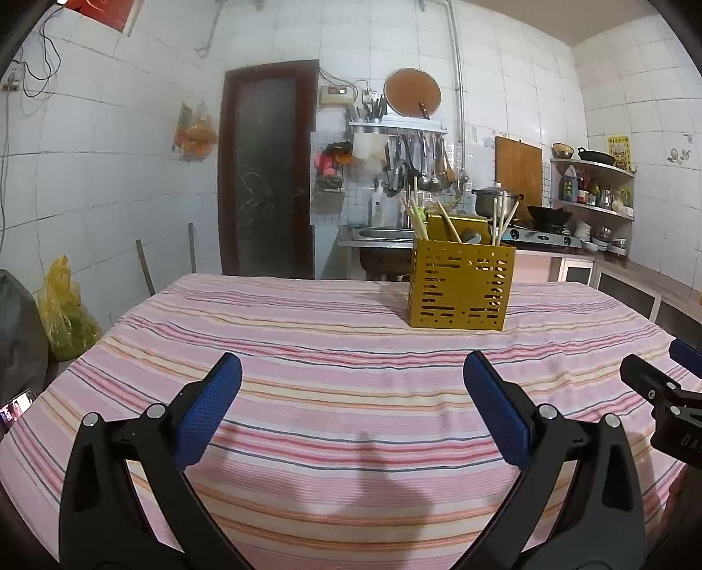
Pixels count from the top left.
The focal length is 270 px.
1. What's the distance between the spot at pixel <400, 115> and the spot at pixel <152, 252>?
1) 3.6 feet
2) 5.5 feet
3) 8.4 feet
2) 5.5 feet
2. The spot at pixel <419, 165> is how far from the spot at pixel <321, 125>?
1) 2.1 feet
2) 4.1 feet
1) 2.1 feet
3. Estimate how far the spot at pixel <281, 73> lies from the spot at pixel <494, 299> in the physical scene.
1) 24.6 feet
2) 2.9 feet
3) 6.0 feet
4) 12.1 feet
3) 6.0 feet
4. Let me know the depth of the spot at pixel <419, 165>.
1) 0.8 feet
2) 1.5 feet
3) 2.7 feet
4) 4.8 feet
4) 4.8 feet
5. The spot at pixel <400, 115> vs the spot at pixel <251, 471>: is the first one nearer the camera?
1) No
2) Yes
1) No
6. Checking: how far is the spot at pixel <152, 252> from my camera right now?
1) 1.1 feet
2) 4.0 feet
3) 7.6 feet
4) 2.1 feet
2) 4.0 feet
